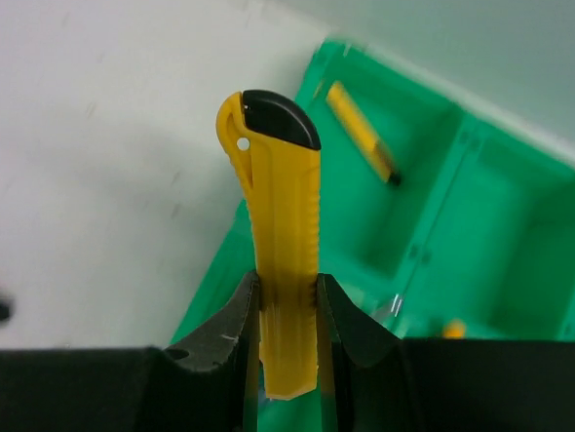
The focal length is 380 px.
**checking depth order, the utility knife at [275, 239] or the glossy green tray at [465, 132] nearer the camera?**
utility knife

**how far away is the sharp yellow knife at [283, 267] from the camera in this shot
[inches]**
5.2

**Estimate the real-world distance between the utility knife at [275, 239] and the sharp yellow knife at [283, 267]. [inches]**
0.4

**I'd like to know which is nearer the camera: pixel [127, 343] or pixel [515, 183].**
pixel [127, 343]

**How far away does pixel [65, 227] sit from the point where this was shot? [inches]**
11.9

**I need to know if pixel [164, 92] is closer than 20 inches to the camera. (Y/N)**
Y.

**What's the camera's distance to pixel [0, 105]? [inches]**
12.2

